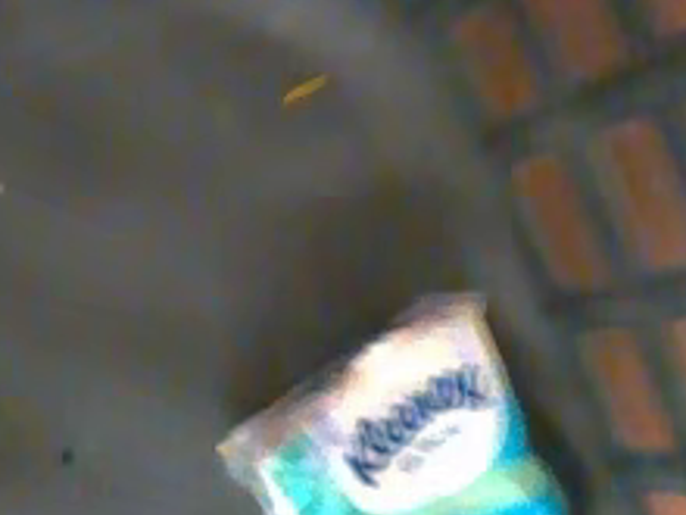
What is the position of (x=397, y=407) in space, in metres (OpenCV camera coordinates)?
(0.009, 0.026, 0.173)

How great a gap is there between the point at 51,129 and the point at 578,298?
0.333 feet

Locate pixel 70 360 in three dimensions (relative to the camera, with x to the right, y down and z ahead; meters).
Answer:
(-0.048, 0.018, 0.178)

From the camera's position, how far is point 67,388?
0.581 feet

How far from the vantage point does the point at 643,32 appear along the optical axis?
16.0cm

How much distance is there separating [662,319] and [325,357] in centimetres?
6.2

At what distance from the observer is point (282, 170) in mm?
195

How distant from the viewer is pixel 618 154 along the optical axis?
0.17m

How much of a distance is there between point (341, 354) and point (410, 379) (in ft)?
0.08

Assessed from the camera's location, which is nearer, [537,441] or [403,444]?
[403,444]

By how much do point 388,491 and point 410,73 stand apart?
0.263 feet

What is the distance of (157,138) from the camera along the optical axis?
0.612ft

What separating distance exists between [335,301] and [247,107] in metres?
0.04

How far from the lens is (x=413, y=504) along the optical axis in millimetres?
172

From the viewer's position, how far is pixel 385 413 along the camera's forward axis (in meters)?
0.17

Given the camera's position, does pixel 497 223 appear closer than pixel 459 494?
No

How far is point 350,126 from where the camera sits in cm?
20.0

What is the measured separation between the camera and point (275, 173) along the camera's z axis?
0.20 metres

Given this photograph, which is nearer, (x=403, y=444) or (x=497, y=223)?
(x=403, y=444)

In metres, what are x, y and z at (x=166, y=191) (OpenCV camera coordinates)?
(-0.032, -0.012, 0.187)

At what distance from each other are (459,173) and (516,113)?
1.8 cm
